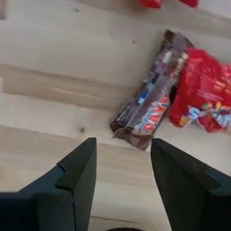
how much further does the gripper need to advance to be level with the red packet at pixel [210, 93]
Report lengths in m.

0.060

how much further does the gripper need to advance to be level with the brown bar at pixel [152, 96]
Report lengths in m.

0.061

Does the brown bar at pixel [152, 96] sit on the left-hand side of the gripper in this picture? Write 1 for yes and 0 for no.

0

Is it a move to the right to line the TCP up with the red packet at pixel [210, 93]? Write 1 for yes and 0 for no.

1

